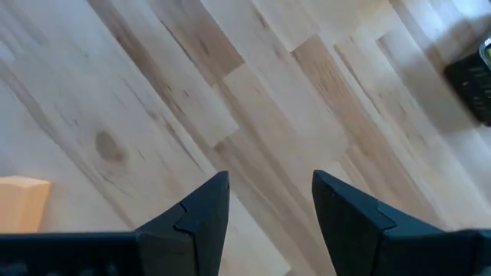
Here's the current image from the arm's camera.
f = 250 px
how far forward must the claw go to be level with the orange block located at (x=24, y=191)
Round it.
Something like 0.07 m.

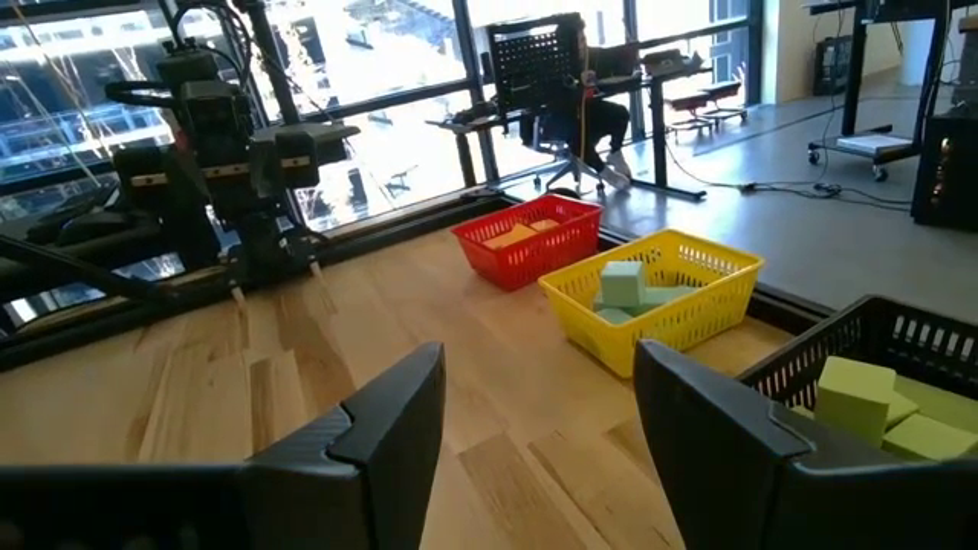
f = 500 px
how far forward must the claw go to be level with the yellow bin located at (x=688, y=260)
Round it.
Something like 0.35 m.

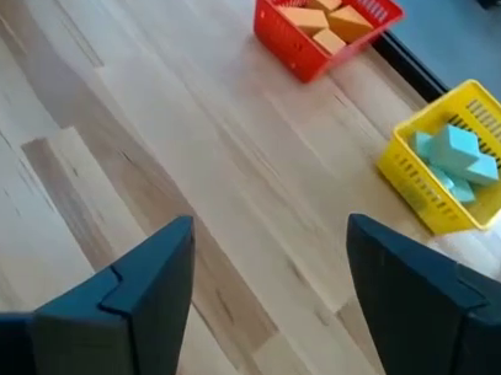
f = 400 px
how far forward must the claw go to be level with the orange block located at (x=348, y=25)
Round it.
Something like 0.39 m.

